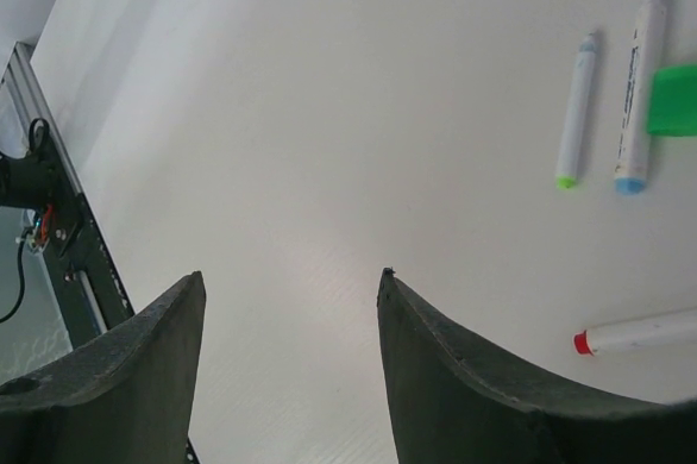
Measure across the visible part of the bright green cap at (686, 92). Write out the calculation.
Real size ≈ 3.3 cm
Opposite edges: (686, 64), (686, 136)
Size in the image = 136 - 64 = 72 px
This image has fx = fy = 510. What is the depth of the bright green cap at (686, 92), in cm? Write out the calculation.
Distance from the camera = focal length * real size / size in the image = 510 * 3.3 / 72 = 23.4 cm
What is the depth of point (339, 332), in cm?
36.1
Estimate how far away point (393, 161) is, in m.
0.344
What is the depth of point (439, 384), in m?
0.087
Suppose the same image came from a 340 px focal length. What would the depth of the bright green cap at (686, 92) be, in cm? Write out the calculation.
Distance from the camera = focal length * real size / size in the image = 340 * 3.3 / 72 = 15.6 cm
